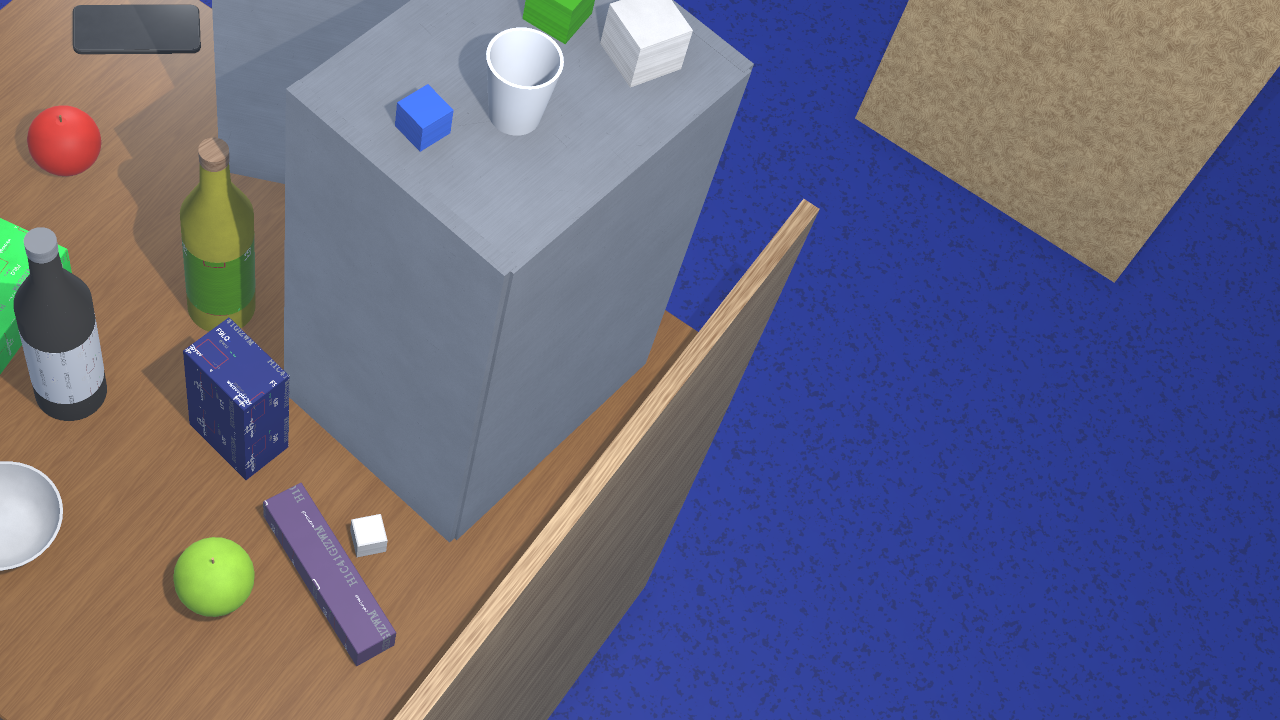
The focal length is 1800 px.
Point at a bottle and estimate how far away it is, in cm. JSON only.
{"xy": [59, 333], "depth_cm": 179.2}
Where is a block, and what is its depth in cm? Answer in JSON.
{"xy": [645, 38], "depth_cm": 156.7}
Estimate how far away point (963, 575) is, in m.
2.858
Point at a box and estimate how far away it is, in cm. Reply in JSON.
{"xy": [237, 398], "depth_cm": 181.5}
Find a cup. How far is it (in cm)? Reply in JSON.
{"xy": [521, 67], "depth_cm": 155.1}
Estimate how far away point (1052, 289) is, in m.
3.167
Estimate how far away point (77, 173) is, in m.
2.076
